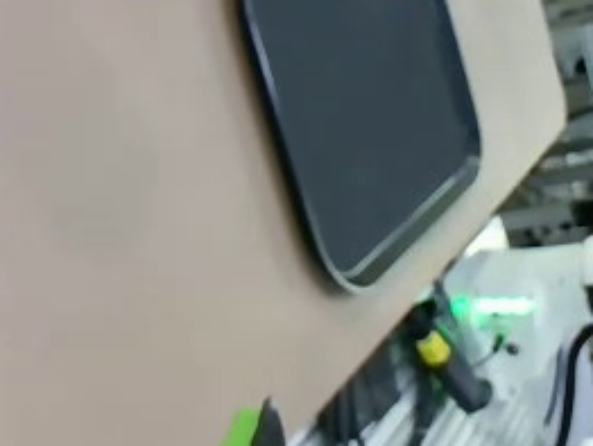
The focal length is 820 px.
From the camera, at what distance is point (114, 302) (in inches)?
16.00

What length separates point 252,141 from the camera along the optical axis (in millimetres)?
516

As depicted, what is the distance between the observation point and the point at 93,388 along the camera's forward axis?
0.388m

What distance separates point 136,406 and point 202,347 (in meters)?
0.060

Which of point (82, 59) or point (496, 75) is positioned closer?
point (82, 59)

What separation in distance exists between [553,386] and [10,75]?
1.141 metres

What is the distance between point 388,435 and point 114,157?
0.578 meters

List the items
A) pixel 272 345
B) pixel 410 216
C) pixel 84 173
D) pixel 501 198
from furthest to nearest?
pixel 501 198, pixel 410 216, pixel 272 345, pixel 84 173

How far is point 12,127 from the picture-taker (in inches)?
14.33

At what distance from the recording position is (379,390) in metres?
0.864

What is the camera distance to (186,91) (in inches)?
18.50

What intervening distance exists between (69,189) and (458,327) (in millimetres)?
716

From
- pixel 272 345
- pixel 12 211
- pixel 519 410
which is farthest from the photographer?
pixel 519 410

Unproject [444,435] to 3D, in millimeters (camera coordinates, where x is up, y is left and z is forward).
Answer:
(-269, -178, 1005)

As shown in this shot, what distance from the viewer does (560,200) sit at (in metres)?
2.739

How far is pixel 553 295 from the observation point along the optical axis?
3.416 ft

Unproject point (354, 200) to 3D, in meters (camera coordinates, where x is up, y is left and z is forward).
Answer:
(0.016, -0.042, 0.606)

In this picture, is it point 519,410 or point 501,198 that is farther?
point 519,410

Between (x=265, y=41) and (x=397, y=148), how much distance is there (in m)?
0.179

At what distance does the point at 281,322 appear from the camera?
0.519 m

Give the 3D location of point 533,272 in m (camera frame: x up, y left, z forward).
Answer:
(-0.070, -0.311, 1.066)

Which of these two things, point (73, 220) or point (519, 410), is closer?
point (73, 220)

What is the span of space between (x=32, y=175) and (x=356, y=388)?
52.1cm
